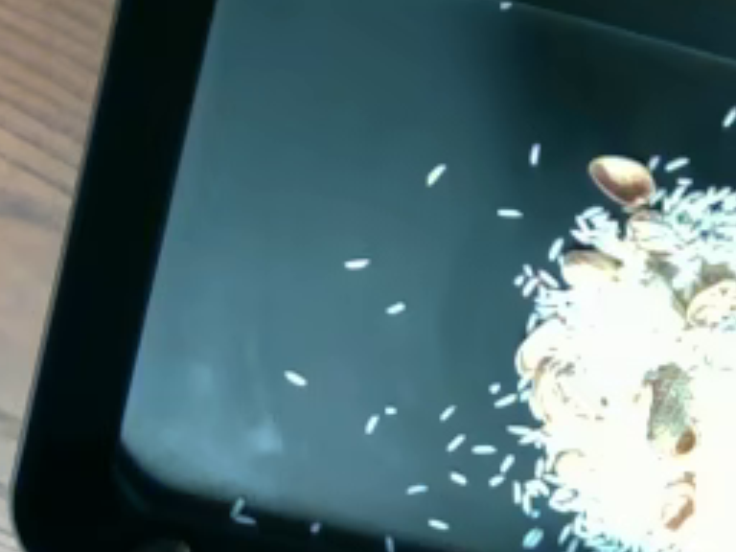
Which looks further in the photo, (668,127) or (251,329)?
(251,329)

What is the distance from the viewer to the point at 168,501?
0.28 meters

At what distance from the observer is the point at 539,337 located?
10.34 inches

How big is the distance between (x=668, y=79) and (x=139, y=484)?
0.19 meters

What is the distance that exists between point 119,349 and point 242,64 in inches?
3.36

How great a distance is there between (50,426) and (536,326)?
129 millimetres

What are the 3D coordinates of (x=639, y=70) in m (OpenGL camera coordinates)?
(0.076, 0.058, -0.253)

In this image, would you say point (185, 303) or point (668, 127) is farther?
point (185, 303)

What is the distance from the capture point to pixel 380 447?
27.4 centimetres

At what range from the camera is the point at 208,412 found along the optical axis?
0.28 metres

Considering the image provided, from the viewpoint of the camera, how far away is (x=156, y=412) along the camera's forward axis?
0.28 meters

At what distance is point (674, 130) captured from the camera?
25.4cm

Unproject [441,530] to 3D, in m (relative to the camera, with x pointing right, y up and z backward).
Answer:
(0.022, -0.074, -0.275)

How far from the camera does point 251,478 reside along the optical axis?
28.0 cm

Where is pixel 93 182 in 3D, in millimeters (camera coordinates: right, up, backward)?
(-65, 23, -238)

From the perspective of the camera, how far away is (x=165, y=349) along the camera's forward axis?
27.8 cm

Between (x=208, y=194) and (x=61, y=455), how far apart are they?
0.259ft

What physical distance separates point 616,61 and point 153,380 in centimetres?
15.9

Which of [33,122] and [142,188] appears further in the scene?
[33,122]

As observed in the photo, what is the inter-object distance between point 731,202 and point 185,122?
0.15m

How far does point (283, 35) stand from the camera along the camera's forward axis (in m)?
0.26
